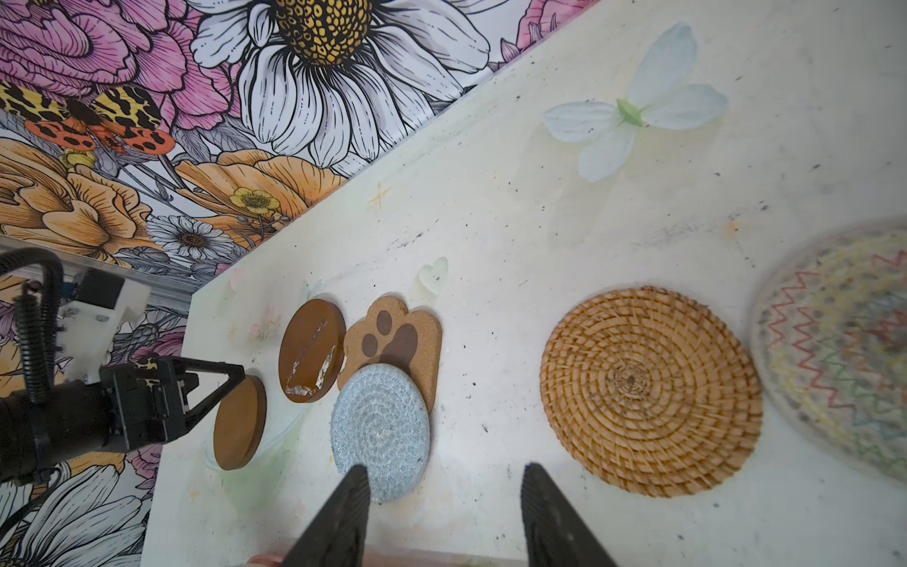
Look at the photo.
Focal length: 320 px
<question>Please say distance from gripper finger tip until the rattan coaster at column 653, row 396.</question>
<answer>Approximately 5.7 inches.</answer>
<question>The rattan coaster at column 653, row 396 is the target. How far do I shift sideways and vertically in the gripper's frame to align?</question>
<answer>The sideways and vertical offset from the gripper's axis to the rattan coaster at column 653, row 396 is 4.7 inches to the right and 1.5 inches down.</answer>
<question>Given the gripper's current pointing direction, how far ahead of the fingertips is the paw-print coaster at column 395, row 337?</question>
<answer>Still 7.4 inches.</answer>
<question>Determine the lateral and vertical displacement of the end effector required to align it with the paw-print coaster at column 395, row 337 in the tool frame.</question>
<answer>Go 1.7 inches to the left and 2.9 inches down.</answer>
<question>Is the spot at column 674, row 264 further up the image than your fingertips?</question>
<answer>Yes.</answer>
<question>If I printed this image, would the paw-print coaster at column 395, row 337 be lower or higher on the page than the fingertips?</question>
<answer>In the image, the paw-print coaster at column 395, row 337 appears higher than the fingertips.</answer>
